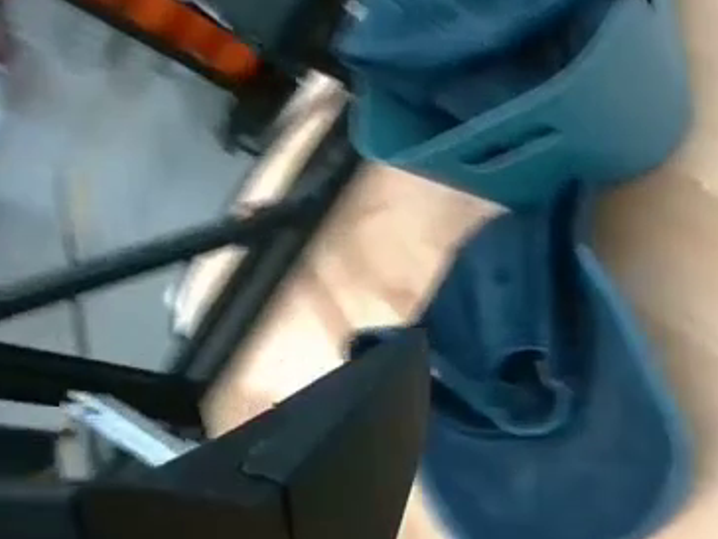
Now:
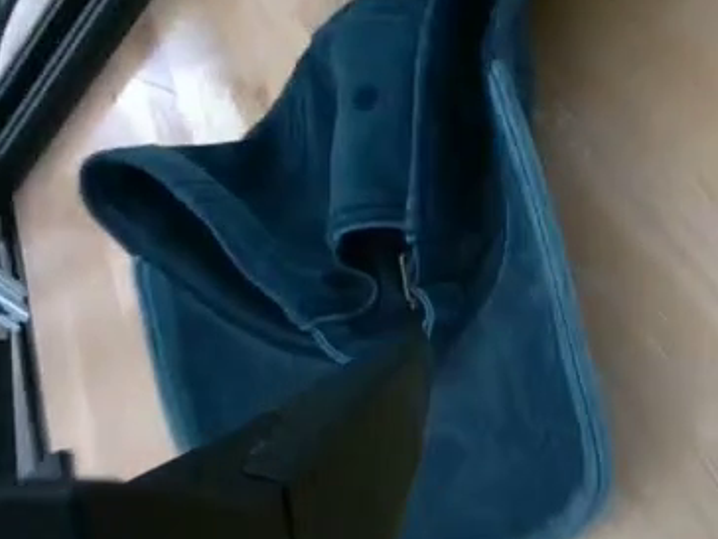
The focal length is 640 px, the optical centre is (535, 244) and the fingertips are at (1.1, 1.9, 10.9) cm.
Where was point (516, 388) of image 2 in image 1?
[628, 425]
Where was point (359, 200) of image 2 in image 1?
[509, 336]
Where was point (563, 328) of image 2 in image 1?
[653, 386]
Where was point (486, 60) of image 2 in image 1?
[575, 243]
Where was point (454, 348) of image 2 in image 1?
[580, 415]
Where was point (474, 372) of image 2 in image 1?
[596, 428]
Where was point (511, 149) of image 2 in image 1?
[599, 285]
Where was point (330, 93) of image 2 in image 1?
[472, 281]
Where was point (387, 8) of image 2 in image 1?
[506, 227]
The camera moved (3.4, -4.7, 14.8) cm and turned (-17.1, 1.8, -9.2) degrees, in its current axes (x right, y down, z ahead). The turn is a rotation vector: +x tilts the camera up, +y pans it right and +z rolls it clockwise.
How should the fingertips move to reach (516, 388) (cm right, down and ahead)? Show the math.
Same point in image 1: (628, 425)
Lens distortion: small
Corrected for the turn = (628, 425) rotated by (17.1, -1.8, 9.2) degrees = (590, 240)
Parallax in y = 240 - 388 = -148 px
Pixels from centre = 240 - 244 = -4 px
Depth = (focal length * move down - pixels from centre * move ahead) / parallax = (640 * (-4.7) - (-4) * 14.8) / (-148) = (-3008 - (-59.2)) / (-148) = -2948.8 / (-148) = 19.9 cm
Right of the camera = (x - centre x) * depth / focal length = (516 - 535) * 19.9 / 640 = -0.6 cm
Down from the camera = (y - centre y) * depth / focal length = (388 - 244) * 19.9 / 640 = 4.5 cm
Offset = (right, down, depth) - fingertips = (-0.6, 4.5, 19.9) - (1.1, 1.9, 10.9) = (-1.7, 2.6, 9.0) cm
Would closing now pinch that exact spot? no
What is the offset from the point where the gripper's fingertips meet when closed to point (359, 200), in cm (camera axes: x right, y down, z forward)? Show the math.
Same point in image 1: (509, 336)
Lens distortion: small
Corrected for the turn = (509, 336) rotated by (17.1, -1.8, 9.2) degrees = (490, 137)
Parallax in x = 490 - 359 = 131 px
Pixels from centre = 490 - 535 = -45 px
Depth = (focal length * move right - pixels from centre * move ahead) / parallax = (640 * 3.4 - (-45) * 14.8) / 131 = (2176 - (-666)) / 131 = 2842 / 131 = 21.7 cm
Right of the camera = (x - centre x) * depth / focal length = (359 - 535) * 21.7 / 640 = -6.0 cm
Down from the camera = (y - centre y) * depth / focal length = (200 - 244) * 21.7 / 640 = -1.5 cm
Offset = (right, down, depth) - fingertips = (-6.0, -1.5, 21.7) - (1.1, 1.9, 10.9) = (-7.1, -3.4, 10.8) cm
Would closing now pinch that exact spot? no
